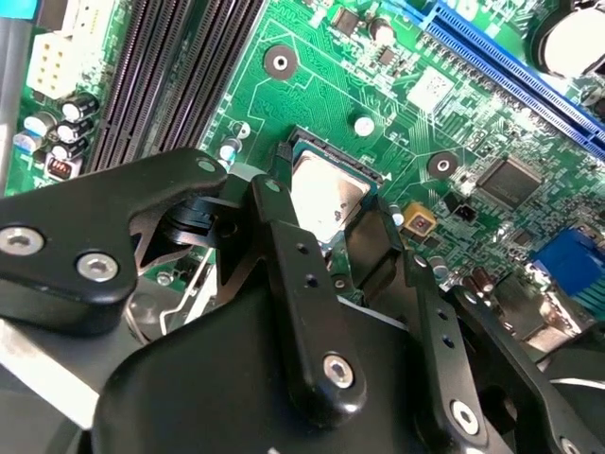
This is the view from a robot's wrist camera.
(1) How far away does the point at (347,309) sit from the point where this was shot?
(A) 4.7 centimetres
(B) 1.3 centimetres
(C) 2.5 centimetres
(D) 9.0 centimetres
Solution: (D)
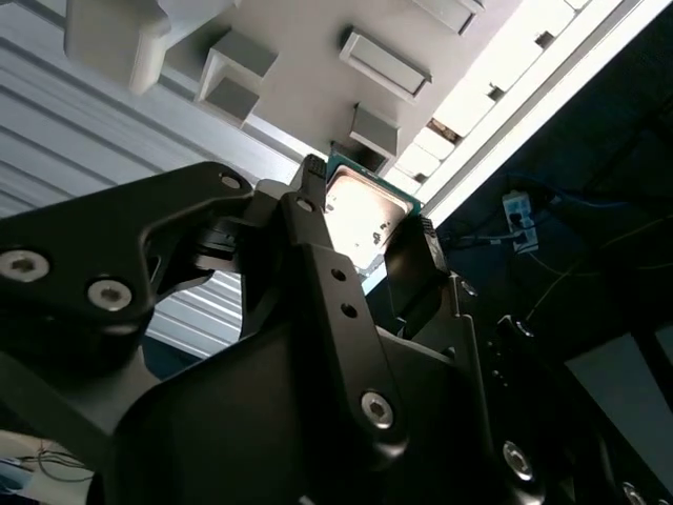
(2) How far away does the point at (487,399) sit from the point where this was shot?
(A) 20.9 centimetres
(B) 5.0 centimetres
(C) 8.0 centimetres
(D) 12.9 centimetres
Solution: (C)
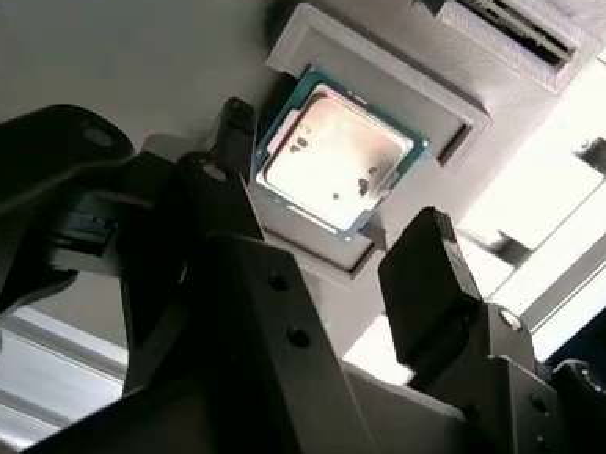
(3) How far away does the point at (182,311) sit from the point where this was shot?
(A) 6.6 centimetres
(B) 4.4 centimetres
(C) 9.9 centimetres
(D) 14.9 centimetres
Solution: (C)
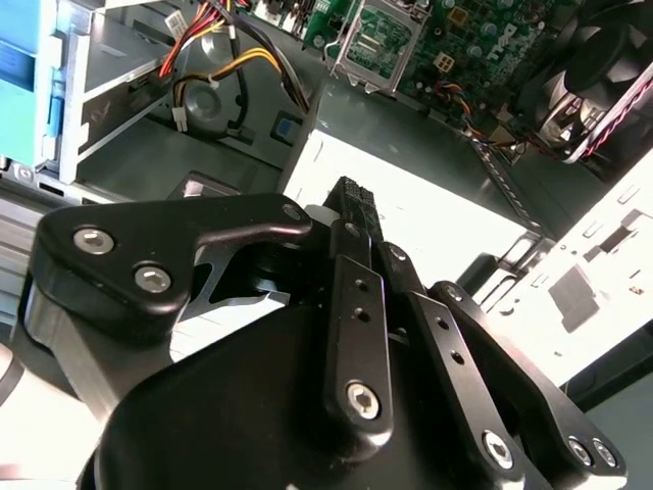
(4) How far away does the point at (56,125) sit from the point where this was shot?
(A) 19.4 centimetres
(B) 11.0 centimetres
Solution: (A)
